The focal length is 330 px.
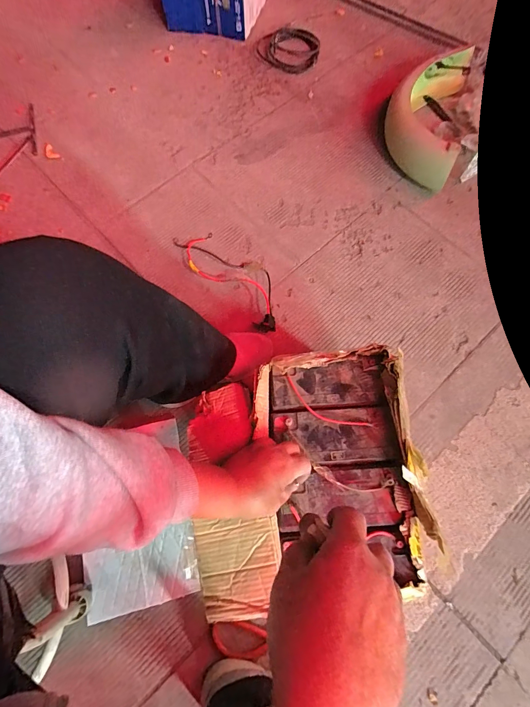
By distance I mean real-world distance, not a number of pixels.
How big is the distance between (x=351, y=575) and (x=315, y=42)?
1.323 metres

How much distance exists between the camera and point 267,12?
3.447ft

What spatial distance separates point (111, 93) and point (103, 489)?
3.567ft

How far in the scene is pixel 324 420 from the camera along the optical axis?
47.7cm

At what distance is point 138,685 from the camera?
53.2 cm

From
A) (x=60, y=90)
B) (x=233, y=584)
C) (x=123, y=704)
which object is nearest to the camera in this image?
(x=233, y=584)

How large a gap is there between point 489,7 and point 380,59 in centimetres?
45.8

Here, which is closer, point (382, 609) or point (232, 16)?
point (382, 609)

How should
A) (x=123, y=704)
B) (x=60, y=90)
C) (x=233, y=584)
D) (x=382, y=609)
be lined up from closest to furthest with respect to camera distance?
(x=382, y=609) < (x=233, y=584) < (x=123, y=704) < (x=60, y=90)

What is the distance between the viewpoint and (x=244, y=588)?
38.3cm

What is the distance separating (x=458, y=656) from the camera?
1.780 feet

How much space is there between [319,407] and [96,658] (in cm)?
55.3

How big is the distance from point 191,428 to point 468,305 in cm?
64.6

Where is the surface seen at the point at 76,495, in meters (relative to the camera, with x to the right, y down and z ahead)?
(-0.132, 0.099, 0.233)

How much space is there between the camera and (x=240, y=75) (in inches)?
37.36

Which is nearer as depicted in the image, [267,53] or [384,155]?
[384,155]

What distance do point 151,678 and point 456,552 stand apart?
0.549m

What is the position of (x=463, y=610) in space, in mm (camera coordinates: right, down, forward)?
(333, 432, 560)

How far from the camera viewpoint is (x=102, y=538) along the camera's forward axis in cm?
26.7

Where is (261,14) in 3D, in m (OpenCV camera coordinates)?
(-0.010, -1.061, 1.043)

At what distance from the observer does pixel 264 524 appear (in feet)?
1.317

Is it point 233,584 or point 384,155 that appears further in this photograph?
point 384,155

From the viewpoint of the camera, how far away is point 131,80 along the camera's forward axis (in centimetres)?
92.5
